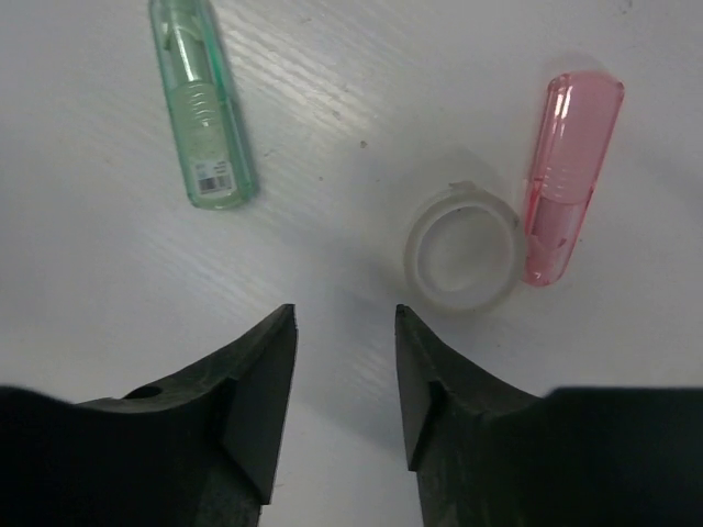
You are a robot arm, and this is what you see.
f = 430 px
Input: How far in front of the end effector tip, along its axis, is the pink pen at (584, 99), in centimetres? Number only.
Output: 7
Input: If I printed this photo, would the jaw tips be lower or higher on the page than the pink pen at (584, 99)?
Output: lower
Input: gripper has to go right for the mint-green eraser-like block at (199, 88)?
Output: nope
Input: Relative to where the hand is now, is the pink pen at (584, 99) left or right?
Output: right
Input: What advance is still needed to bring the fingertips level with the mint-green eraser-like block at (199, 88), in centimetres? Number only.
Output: 7
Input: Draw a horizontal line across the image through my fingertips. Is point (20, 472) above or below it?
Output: below
